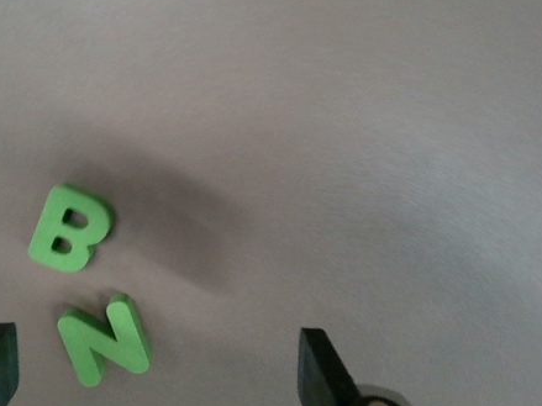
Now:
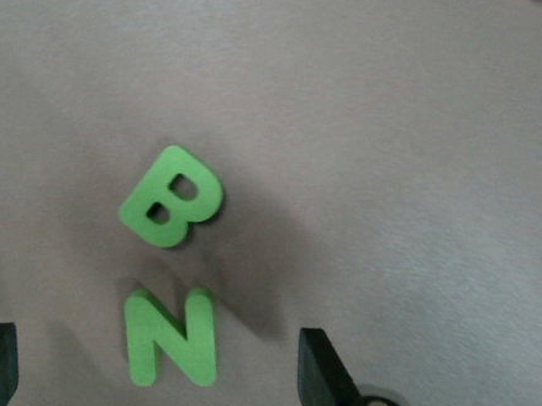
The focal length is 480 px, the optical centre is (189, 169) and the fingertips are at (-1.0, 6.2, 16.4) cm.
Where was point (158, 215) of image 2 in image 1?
[62, 246]
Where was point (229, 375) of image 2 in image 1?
[163, 357]
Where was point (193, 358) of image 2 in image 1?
[125, 353]
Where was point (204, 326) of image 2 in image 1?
[127, 325]
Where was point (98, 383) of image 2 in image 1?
[57, 393]
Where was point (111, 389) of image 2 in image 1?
[68, 394]
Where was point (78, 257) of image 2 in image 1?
[8, 297]
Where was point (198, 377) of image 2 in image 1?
[134, 367]
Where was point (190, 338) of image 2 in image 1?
[119, 338]
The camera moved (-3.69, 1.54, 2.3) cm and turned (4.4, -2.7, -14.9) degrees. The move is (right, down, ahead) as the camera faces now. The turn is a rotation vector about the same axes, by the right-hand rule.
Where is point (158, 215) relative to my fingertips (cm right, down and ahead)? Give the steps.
Match in image 1: (62, 246)
Lens distortion: small
Corrected for the turn = (62, 246) rotated by (-4.4, 2.7, 14.9) degrees = (64, 250)
Shift in x = 64 - 158 = -94 px
Pixels from centre = 64 - 189 = -125 px
Depth = (focal length * move right - pixels from centre * move ahead) / shift = (480 * (-3.69) - (-125) * 2.3) / (-94) = (-1771.2 - (-287.5)) / (-94) = -1483.7 / (-94) = 15.8 cm
Right of the camera = (x - centre x) * depth / focal length = (158 - 189) * 15.8 / 480 = -1.0 cm
Down from the camera = (y - centre y) * depth / focal length = (215 - 169) * 15.8 / 480 = 1.5 cm
From the fingertips = (right, down, depth) - fingertips = (-1.0, 1.5, 15.8) - (-1.0, 6.2, 16.4) = (0.0, -4.7, -0.6) cm
If I closed now, would that point be between the fingertips? no
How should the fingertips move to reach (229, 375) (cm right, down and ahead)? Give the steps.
Match in image 1: (163, 357)
Lens distortion: small
Corrected for the turn = (163, 357) rotated by (-4.4, 2.7, 14.9) degrees = (131, 389)
Shift in x = 131 - 229 = -98 px
Pixels from centre = 131 - 189 = -58 px
Depth = (focal length * move right - pixels from centre * move ahead) / shift = (480 * (-3.69) - (-58) * 2.3) / (-98) = (-1771.2 - (-133.4)) / (-98) = -1637.8 / (-98) = 16.7 cm
Right of the camera = (x - centre x) * depth / focal length = (229 - 189) * 16.7 / 480 = 1.4 cm
Down from the camera = (y - centre y) * depth / focal length = (375 - 169) * 16.7 / 480 = 7.2 cm
From the fingertips = (right, down, depth) - fingertips = (1.4, 7.2, 16.7) - (-1.0, 6.2, 16.4) = (2.4, 1.0, 0.3) cm
If I closed now, would that point be between the fingertips? maybe
